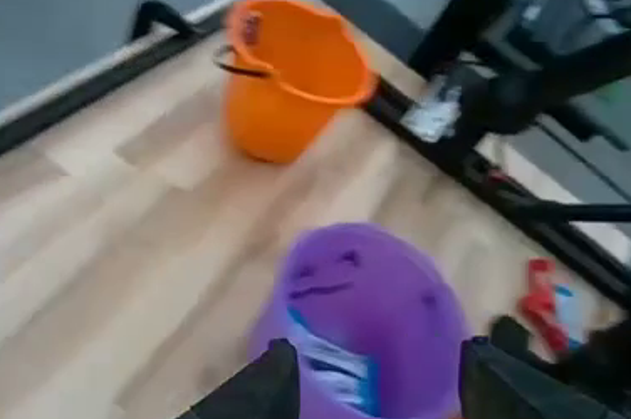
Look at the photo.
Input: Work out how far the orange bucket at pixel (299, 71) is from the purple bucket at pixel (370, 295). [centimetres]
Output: Roughly 31.6 centimetres.
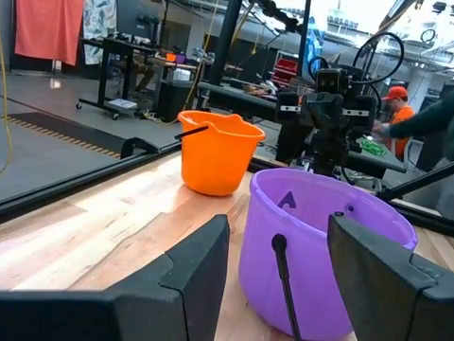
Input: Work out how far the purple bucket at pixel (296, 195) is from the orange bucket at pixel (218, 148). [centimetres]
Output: Roughly 18.0 centimetres.
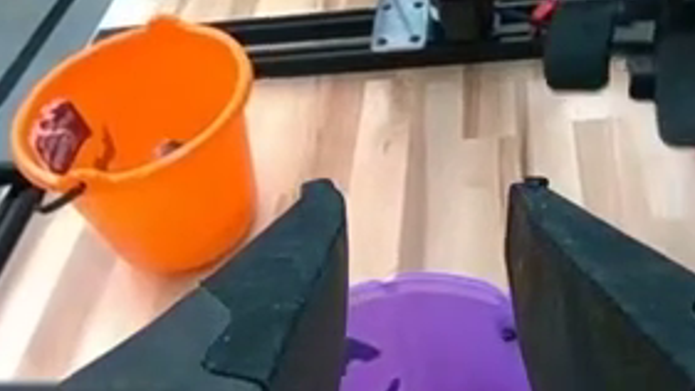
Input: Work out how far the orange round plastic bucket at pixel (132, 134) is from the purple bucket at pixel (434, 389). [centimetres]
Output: Roughly 32.8 centimetres.
